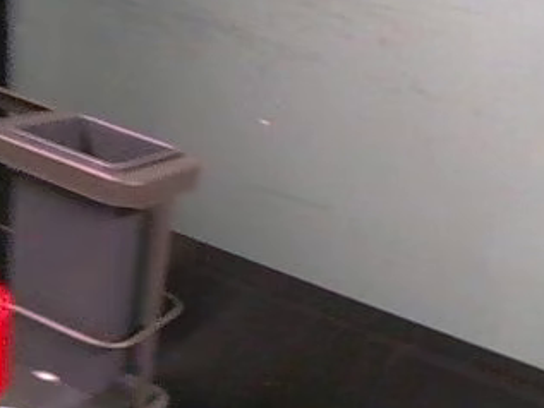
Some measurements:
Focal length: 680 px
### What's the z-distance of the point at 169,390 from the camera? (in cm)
around 42.1cm

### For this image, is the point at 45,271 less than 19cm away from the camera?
no

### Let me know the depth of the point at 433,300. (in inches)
around 33.8in

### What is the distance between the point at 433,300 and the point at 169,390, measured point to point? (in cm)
around 51.4cm

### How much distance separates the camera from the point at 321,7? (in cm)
around 81.6cm

